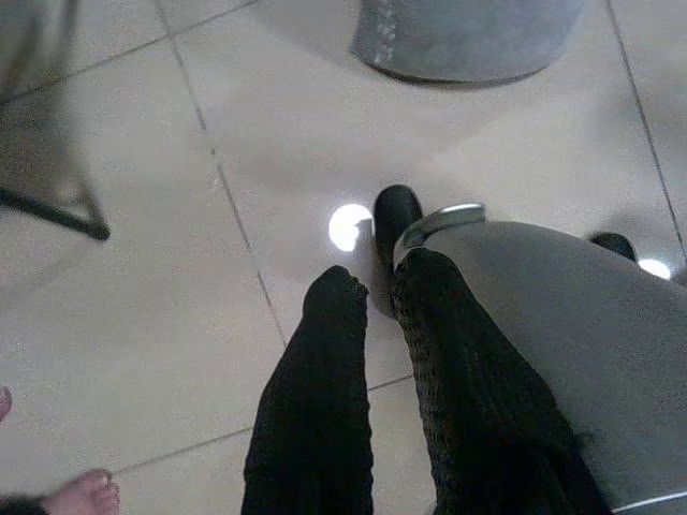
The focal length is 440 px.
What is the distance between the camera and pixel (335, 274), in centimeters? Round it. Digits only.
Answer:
9
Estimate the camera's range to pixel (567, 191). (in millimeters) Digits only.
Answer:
623
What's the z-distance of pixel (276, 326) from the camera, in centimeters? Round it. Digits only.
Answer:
65
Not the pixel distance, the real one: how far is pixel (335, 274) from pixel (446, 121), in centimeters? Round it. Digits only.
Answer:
58
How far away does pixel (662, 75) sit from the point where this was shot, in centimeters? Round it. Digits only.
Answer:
59
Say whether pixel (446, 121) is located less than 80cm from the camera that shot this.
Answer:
Yes
